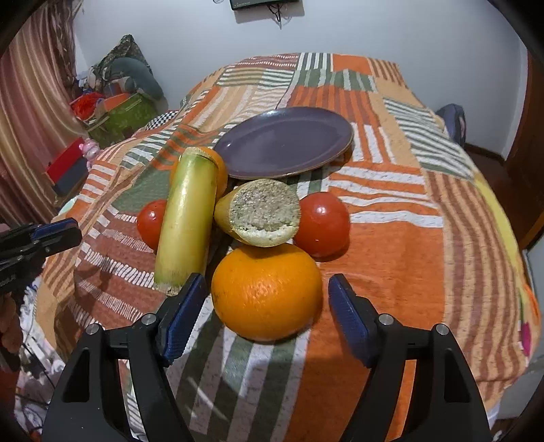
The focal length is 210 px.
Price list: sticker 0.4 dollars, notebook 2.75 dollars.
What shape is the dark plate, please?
Round
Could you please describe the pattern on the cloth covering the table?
The cloth has a patchwork-like pattern of stripes and plain bands.
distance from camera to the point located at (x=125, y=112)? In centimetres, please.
109.0
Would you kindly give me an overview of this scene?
A robot gripper is positioned over a cloth-covered surface, with its dark fingers near a round orange item. Several other fruit-like and vegetable-like items are clustered there beside a dark round plate. Chairs, a curtain and some piled belongings can be seen around the room.
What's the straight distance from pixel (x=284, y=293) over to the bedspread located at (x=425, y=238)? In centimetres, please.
13.6
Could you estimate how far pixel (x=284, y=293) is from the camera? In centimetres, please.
9.3
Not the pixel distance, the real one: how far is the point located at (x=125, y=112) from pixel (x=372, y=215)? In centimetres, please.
163.5
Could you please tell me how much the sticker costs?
The sticker costs 0.4 dollars.
